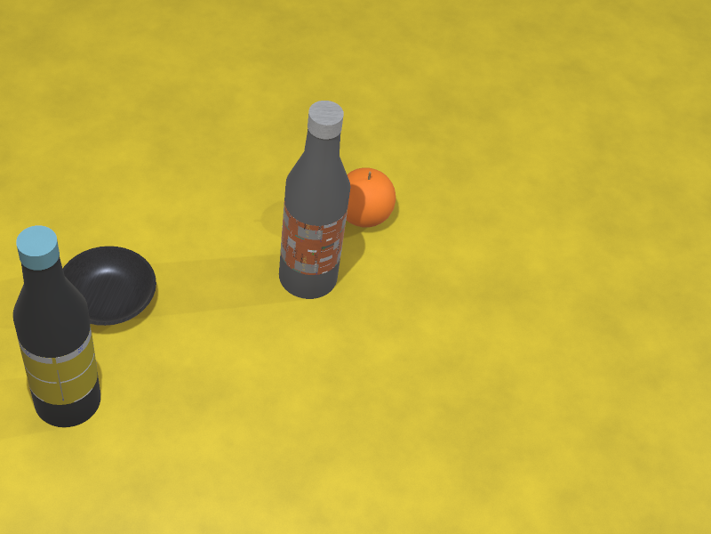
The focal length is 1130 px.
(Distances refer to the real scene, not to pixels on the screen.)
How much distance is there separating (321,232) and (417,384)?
0.17m

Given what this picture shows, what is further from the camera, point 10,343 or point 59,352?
point 10,343

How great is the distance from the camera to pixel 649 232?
48.46 inches

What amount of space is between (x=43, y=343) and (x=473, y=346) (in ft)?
1.39

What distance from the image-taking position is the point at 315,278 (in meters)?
1.10

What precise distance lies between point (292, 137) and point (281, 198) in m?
0.09

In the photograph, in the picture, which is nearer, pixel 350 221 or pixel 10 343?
pixel 10 343

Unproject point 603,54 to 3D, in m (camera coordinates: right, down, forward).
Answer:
(0.310, -0.264, 1.405)

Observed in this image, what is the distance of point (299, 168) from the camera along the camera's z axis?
1013 millimetres

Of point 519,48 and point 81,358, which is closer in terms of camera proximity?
point 81,358

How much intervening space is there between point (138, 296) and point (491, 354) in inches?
13.84

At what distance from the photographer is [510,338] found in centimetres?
112.5

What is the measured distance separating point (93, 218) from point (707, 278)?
649 millimetres

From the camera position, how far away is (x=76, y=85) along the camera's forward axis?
128.0 cm

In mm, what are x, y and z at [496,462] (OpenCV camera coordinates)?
(130, 180, 1038)

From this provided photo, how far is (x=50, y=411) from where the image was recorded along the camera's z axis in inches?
39.21

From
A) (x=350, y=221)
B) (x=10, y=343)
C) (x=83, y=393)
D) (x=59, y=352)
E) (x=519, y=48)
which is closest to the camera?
(x=59, y=352)

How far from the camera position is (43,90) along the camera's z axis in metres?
1.27

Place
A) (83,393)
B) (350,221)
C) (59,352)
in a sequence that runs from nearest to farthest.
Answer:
(59,352) < (83,393) < (350,221)

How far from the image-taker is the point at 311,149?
0.99 m

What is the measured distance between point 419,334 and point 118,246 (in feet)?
1.02

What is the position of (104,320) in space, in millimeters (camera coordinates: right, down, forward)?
(-241, 52, 1081)

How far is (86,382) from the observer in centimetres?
98.0
